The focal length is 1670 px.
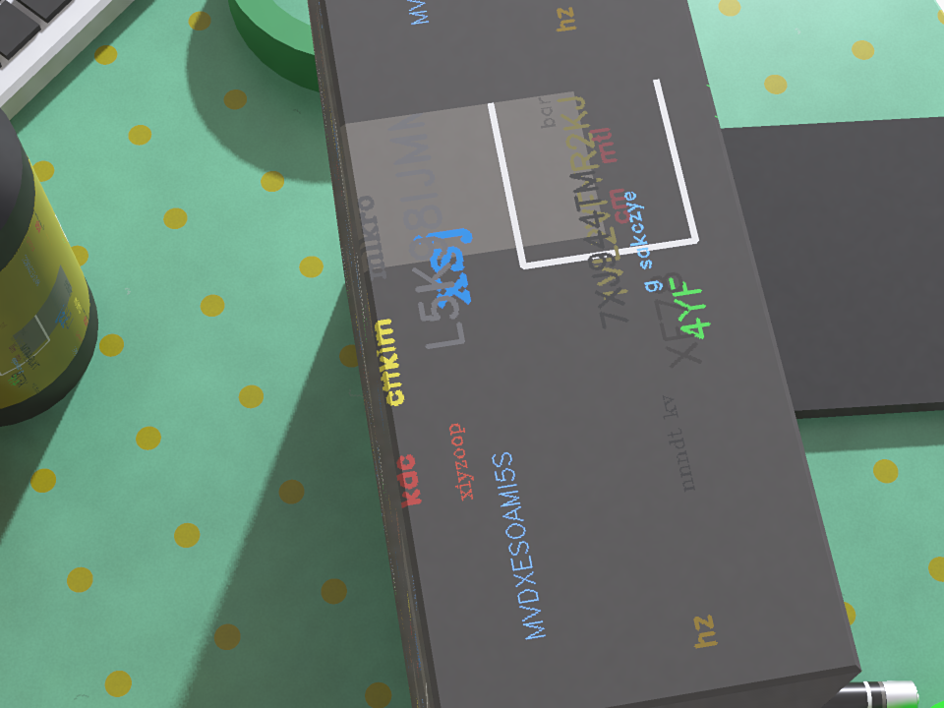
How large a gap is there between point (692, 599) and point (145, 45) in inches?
16.69

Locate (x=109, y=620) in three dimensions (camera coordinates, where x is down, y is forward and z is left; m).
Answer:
(0.081, 0.510, 0.111)

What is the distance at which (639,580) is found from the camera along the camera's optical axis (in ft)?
0.707

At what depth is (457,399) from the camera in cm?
22.5

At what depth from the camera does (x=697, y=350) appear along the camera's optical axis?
8.96 inches

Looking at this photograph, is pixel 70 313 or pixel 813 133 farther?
pixel 813 133

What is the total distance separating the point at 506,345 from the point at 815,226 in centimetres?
34.8

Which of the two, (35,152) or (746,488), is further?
(35,152)

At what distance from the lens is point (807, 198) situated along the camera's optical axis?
22.04 inches

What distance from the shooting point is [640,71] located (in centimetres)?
24.4

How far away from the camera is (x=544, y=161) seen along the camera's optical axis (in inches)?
9.39

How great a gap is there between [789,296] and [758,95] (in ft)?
0.265

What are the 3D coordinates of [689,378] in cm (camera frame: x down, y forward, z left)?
(0.3, 22.6, -2.9)

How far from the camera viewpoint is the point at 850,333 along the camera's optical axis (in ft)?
1.776

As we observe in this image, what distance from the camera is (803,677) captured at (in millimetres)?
211

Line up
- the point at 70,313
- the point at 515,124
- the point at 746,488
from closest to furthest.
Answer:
the point at 746,488, the point at 515,124, the point at 70,313

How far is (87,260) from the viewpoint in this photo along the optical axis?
556 mm

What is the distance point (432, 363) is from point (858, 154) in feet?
1.222

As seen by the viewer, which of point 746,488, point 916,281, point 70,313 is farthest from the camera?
point 916,281

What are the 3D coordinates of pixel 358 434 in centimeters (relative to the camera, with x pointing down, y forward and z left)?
(2.6, 53.4, 3.6)

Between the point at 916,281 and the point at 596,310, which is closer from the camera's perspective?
the point at 596,310

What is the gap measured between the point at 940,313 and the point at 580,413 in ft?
1.147

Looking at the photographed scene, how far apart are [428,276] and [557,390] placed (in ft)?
0.080
